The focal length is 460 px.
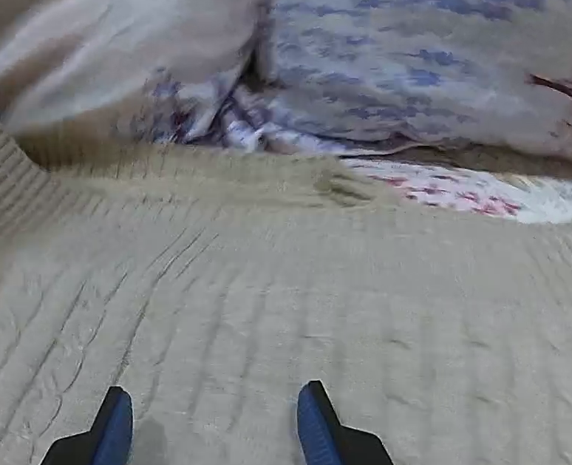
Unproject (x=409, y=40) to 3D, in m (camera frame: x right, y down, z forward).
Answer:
(0.065, -0.098, 0.213)

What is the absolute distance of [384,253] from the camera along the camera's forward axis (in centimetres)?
18.1

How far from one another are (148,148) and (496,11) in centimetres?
20.0

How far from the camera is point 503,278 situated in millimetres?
181

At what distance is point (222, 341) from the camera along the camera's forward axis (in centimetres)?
13.8

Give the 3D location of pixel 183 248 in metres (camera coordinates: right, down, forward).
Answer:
(-0.041, 0.006, 0.180)

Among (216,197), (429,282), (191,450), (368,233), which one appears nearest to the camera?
(191,450)

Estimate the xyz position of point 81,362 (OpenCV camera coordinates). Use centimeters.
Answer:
(-6.3, 4.0, 12.7)

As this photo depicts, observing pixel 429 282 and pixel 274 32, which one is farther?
pixel 274 32

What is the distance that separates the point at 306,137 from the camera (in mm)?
260

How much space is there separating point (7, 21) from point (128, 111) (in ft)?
0.300

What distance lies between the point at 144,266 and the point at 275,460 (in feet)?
0.298

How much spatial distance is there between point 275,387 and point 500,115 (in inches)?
7.53

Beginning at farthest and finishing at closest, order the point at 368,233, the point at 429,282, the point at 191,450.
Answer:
1. the point at 368,233
2. the point at 429,282
3. the point at 191,450

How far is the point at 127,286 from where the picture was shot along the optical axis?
0.156 metres

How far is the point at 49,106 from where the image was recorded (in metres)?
0.218

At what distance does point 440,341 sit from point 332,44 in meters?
0.159

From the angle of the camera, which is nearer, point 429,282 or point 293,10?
point 429,282

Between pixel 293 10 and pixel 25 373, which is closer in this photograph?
pixel 25 373

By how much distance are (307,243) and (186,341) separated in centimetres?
6.8

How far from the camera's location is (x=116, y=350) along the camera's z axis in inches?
5.20

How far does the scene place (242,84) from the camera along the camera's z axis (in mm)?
264

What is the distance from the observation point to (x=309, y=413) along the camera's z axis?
0.337ft
